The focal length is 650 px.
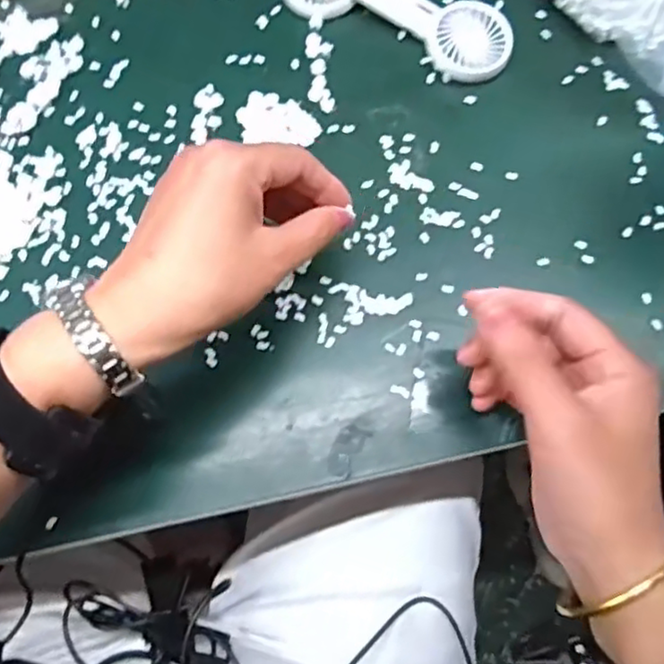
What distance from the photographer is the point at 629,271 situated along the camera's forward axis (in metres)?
0.408

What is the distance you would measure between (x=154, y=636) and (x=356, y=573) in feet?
0.467

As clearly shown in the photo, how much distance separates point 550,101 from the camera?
44.5cm

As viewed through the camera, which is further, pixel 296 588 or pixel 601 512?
pixel 296 588

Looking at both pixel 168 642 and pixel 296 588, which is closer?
pixel 168 642

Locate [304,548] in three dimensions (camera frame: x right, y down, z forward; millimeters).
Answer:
(-21, 161, 488)

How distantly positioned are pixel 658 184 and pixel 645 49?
0.086m

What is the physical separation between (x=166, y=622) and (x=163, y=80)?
0.368 meters

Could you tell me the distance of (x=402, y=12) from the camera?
45.1 cm

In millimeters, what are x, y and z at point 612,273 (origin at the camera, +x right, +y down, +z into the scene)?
(176, -37, 409)

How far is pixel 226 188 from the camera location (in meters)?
0.284

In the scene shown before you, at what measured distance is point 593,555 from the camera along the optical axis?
28.9cm

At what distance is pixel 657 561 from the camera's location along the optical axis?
0.282 metres

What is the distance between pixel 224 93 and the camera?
17.57 inches

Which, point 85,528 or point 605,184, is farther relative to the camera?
point 605,184

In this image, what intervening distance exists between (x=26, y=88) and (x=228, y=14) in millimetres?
153

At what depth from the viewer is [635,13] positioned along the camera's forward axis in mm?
381

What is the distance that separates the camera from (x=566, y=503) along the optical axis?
0.956ft

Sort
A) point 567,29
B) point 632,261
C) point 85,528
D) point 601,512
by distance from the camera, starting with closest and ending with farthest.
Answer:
point 601,512 → point 85,528 → point 632,261 → point 567,29

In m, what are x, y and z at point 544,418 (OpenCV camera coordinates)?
(0.094, 0.038, 0.289)

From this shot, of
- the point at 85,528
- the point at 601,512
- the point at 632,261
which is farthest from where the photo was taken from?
the point at 632,261

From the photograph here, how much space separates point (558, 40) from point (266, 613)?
467 millimetres

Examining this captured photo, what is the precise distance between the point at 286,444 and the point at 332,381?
4.6 centimetres
